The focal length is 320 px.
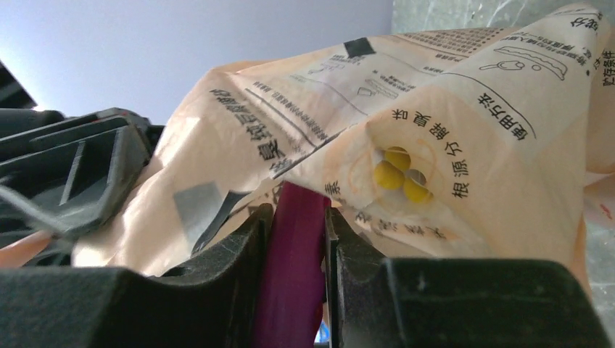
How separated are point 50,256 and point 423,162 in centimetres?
15.5

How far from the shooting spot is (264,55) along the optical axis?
670 millimetres

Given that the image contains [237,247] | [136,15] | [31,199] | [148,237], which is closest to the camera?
[237,247]

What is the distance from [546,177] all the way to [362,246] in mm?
96

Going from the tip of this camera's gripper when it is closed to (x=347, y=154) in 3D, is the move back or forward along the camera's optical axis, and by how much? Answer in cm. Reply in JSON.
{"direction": "back", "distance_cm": 2.0}

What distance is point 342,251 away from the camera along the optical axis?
0.286 feet

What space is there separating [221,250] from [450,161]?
96mm

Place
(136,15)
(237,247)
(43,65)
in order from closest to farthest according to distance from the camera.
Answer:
(237,247) → (136,15) → (43,65)

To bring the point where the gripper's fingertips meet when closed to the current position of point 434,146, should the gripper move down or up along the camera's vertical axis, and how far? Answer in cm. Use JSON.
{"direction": "up", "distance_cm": 3.0}

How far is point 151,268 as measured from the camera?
110mm

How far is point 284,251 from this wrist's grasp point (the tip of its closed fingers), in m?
0.04

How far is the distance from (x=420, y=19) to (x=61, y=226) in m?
0.49

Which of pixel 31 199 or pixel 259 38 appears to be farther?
pixel 259 38

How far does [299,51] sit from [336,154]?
0.59 meters

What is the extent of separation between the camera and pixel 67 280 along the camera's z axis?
3.3cm

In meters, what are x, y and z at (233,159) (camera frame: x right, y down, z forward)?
(-0.037, -0.006, 0.146)

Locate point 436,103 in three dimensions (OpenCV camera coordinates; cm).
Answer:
(5.2, -2.9, 13.3)

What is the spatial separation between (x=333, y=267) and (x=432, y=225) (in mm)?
59

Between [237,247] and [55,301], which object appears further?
[237,247]

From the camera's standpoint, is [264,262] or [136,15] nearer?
[264,262]

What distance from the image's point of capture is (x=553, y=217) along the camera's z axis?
0.431 feet

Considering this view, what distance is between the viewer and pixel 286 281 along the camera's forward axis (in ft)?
0.34

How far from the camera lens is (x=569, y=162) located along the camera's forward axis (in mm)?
137

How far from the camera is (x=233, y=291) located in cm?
6.6

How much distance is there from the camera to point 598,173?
190mm

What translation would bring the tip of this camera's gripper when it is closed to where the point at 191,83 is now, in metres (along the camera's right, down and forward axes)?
(-0.275, -0.225, 0.572)

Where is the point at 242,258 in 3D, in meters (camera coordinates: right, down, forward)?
(-0.019, 0.023, 0.085)
